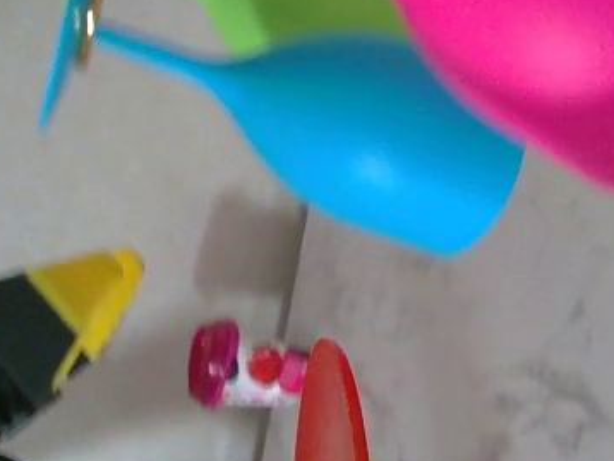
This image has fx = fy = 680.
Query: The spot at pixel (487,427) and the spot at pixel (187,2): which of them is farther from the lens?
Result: The spot at pixel (187,2)
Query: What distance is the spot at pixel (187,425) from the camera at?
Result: 832 mm
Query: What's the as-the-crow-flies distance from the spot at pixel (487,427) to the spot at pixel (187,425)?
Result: 484 mm
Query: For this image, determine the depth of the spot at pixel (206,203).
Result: 876 mm
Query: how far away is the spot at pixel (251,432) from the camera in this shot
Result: 864 mm
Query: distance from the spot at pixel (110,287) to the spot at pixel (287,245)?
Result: 602 mm
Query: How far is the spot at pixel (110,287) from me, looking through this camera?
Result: 318 mm
